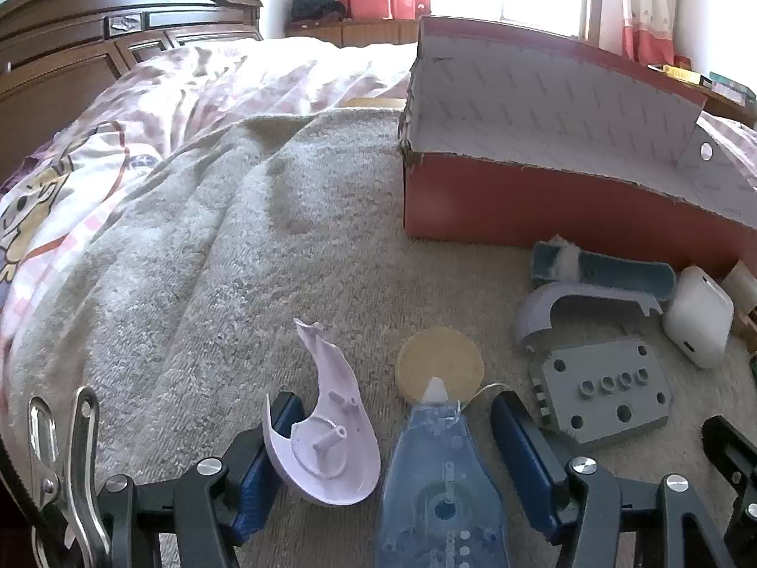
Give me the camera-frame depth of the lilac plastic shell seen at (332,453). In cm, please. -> 9.4 centimetres
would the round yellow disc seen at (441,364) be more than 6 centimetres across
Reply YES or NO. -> NO
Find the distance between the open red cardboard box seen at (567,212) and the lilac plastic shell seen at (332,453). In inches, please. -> 5.4 inches
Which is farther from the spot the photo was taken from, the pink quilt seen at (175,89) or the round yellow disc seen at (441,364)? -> the pink quilt
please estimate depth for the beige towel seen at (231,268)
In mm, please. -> 150 millimetres
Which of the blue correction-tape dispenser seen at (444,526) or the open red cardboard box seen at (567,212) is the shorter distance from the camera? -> the blue correction-tape dispenser
